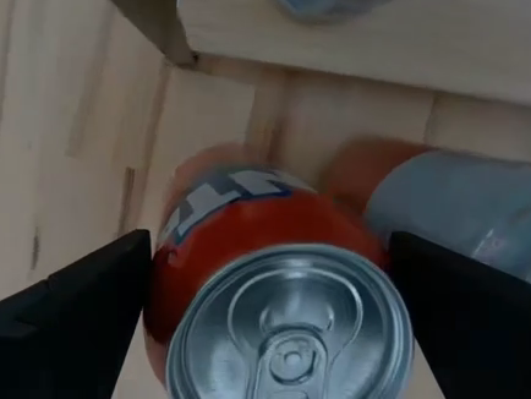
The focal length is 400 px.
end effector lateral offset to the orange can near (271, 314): left 0.3 cm
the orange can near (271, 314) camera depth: 8.3 cm
